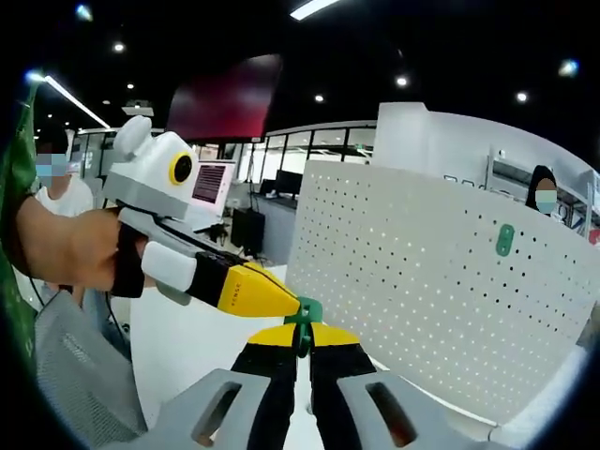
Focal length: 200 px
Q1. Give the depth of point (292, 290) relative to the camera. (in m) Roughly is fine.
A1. Its depth is about 0.5 m.

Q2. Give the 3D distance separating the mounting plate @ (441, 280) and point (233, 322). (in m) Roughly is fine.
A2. Straight line: 0.4 m.

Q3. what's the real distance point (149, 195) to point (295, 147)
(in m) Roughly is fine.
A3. Approximately 5.2 m.

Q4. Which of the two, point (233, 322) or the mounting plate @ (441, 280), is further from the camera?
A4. It would be point (233, 322).

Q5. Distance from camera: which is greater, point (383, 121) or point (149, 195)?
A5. The farther one is point (383, 121).

